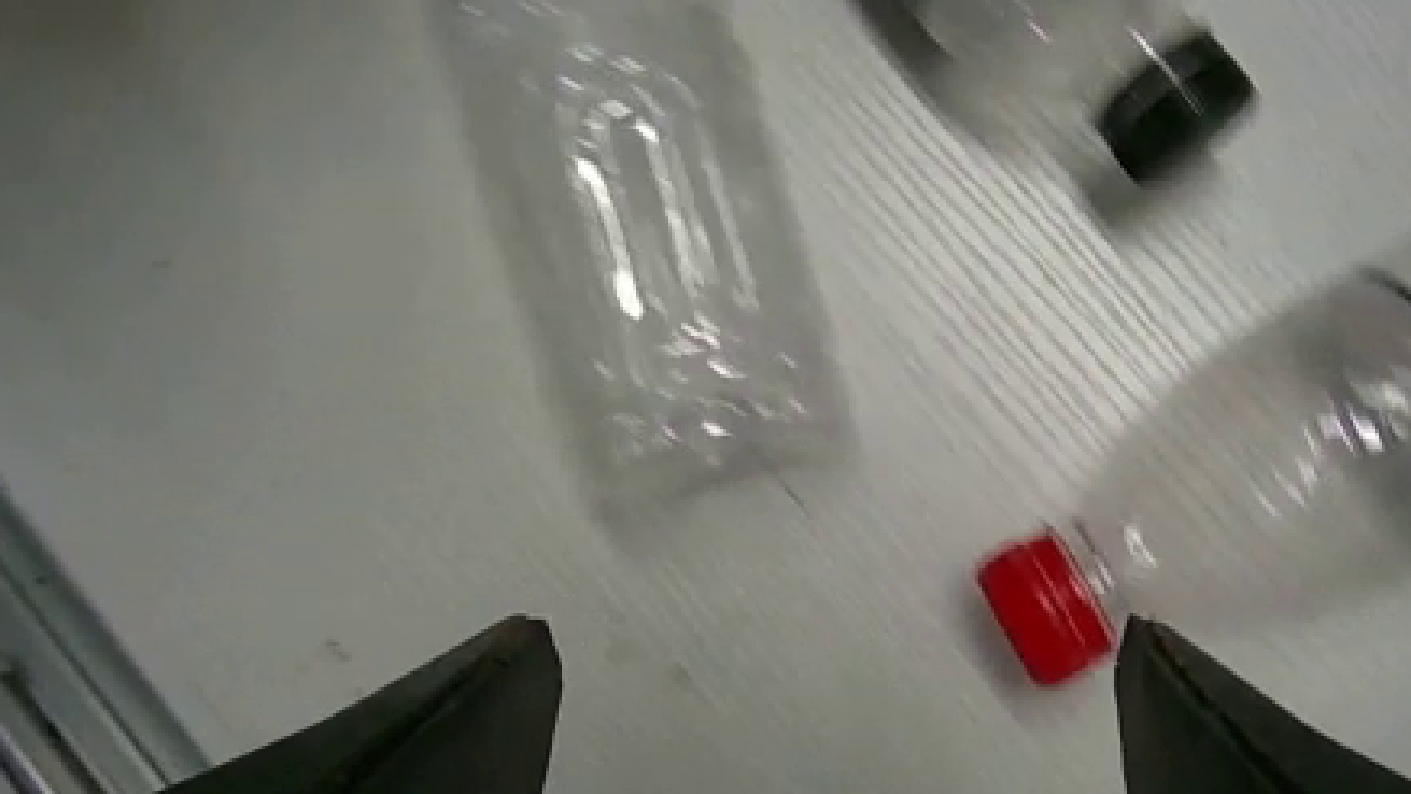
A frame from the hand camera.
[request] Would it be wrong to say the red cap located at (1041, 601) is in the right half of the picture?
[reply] No.
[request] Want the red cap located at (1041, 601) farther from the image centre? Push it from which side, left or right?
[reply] Left.
